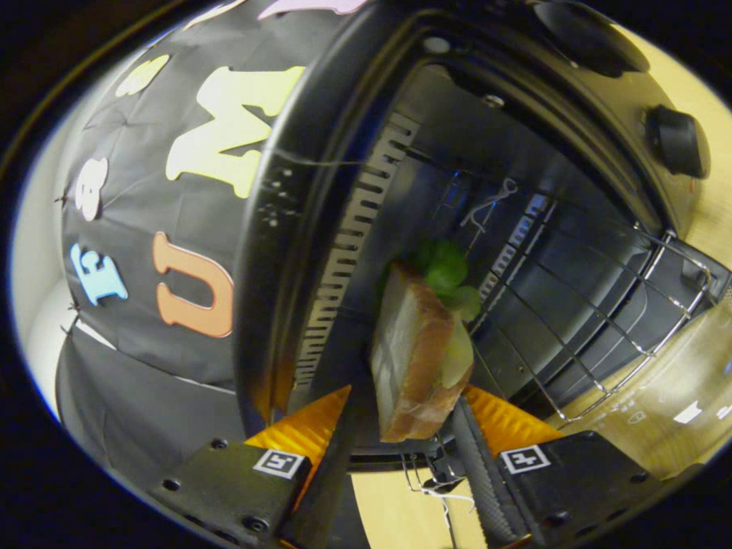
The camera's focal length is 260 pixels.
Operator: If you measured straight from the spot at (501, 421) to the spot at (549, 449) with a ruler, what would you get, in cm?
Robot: approximately 3.2 centimetres
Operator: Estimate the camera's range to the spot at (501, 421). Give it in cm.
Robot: approximately 7.9 centimetres
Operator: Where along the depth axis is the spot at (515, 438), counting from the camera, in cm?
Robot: approximately 6.5 centimetres
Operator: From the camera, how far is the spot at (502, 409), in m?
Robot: approximately 0.089 metres
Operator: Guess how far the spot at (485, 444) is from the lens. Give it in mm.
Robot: approximately 68 millimetres
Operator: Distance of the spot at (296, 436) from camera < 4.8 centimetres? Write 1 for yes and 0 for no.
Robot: 0
